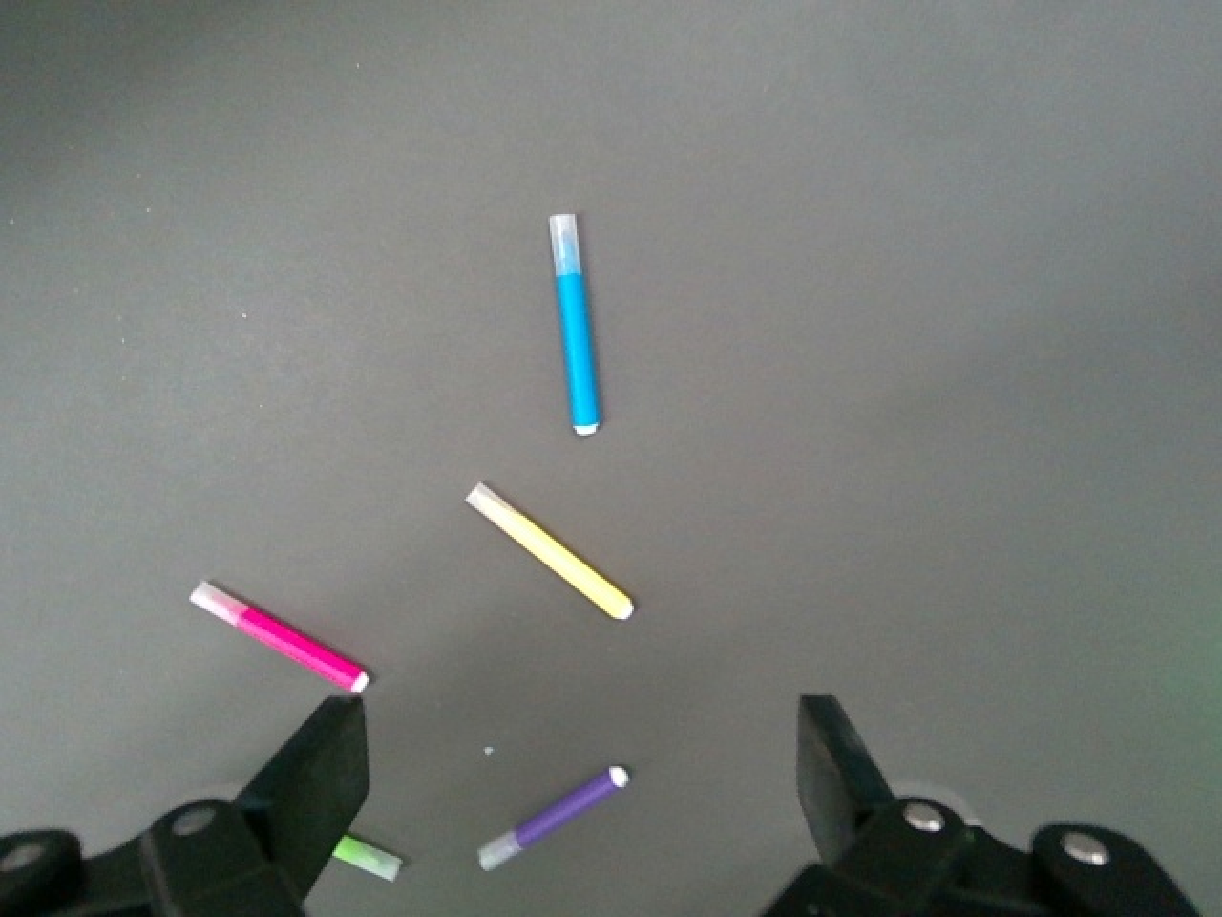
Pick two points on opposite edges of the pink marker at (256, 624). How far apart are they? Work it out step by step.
Actual size ≈ 13.6 cm
Edges: (194, 589), (366, 685)
Size in pixels = √((366 − 194)² + (685 − 589)²) = 197 px
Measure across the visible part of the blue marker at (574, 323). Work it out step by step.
Actual size ≈ 13.2 cm
Edges: (562, 214), (588, 434)
Size in pixels = √((588 − 562)² + (434 − 214)²) = 222 px
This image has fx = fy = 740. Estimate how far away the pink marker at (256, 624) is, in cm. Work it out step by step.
Depth = focal length × actual size ÷ size in pixels = 740 × 13.6 ÷ 197 = 51.1 cm
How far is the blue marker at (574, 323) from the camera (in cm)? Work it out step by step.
Depth = focal length × actual size ÷ size in pixels = 740 × 13.2 ÷ 222 = 44.0 cm
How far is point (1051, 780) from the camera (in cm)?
52.3
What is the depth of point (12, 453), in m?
0.491
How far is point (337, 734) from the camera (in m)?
0.136
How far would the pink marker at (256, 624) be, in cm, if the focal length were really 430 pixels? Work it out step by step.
Depth = focal length × actual size ÷ size in pixels = 430 × 13.6 ÷ 197 = 29.7 cm
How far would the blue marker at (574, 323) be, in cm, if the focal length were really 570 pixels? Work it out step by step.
Depth = focal length × actual size ÷ size in pixels = 570 × 13.2 ÷ 222 = 33.9 cm
